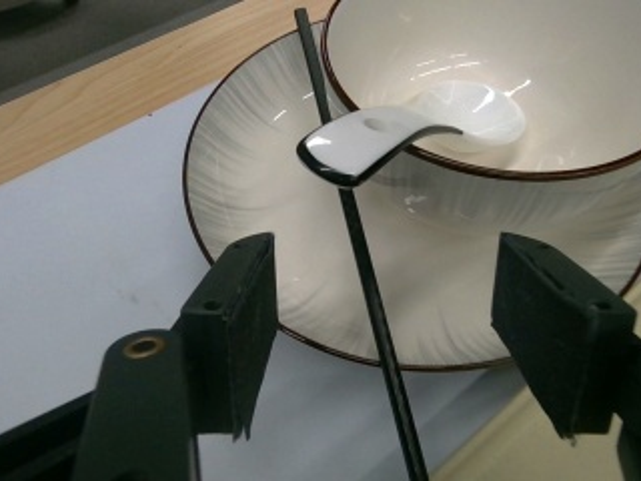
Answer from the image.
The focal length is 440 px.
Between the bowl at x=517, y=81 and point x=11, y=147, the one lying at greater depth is point x=11, y=147.
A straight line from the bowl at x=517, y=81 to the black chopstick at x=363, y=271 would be 11.0 cm long.
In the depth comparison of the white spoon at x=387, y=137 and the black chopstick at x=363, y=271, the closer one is the white spoon.
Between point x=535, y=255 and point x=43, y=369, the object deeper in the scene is point x=43, y=369.
